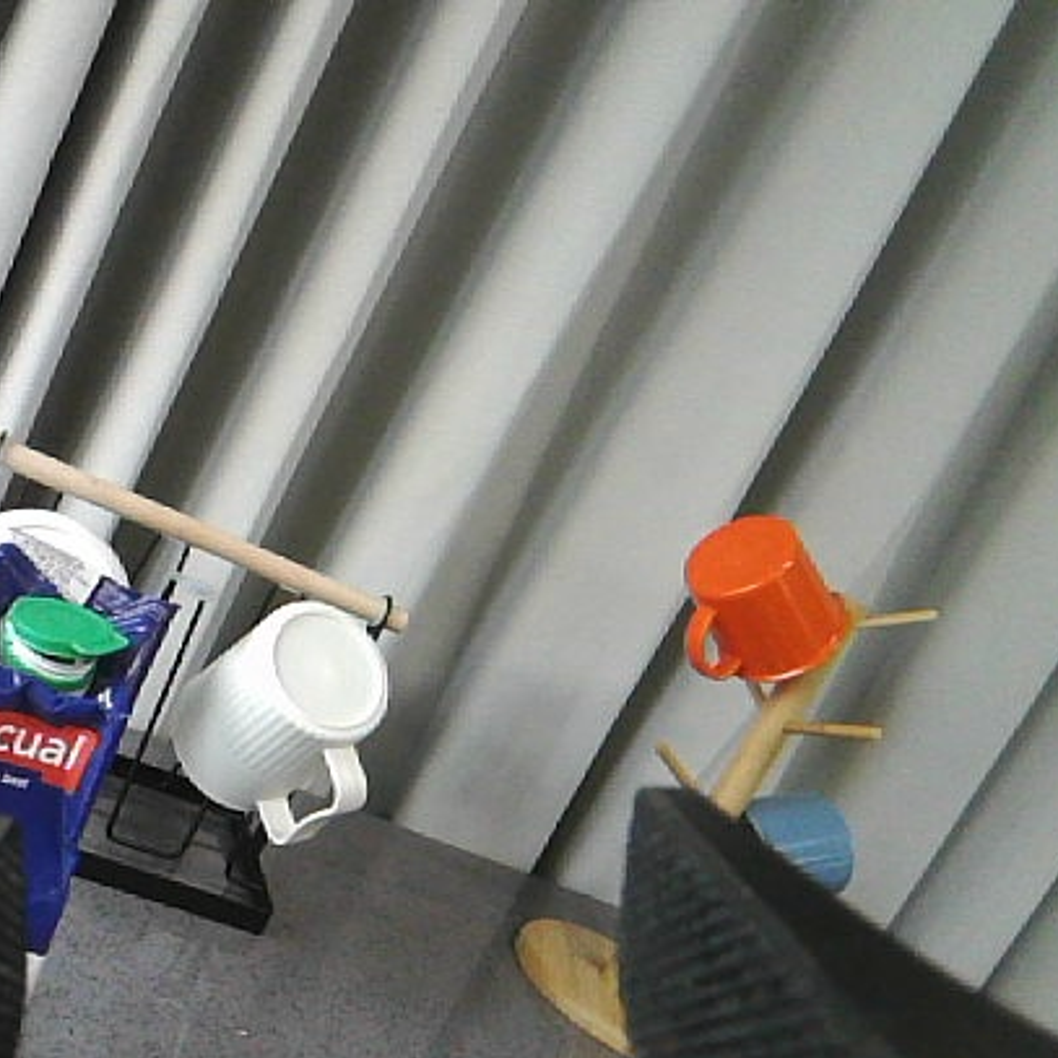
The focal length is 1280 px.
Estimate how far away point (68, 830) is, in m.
0.362
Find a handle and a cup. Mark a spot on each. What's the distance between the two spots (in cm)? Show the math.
Handle: at (24, 461), depth ≈ 61.5 cm
Cup: at (284, 703), depth ≈ 59.5 cm
Gap across the image ≈ 17.0 cm
Depth gap = 61.5 − 59.5 = 2.0 cm
Distance = √(gap across the image² + depth gap²) = √(17.0² + 2.0²) = 17.1 cm
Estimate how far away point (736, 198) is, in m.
0.795
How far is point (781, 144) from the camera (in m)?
0.785
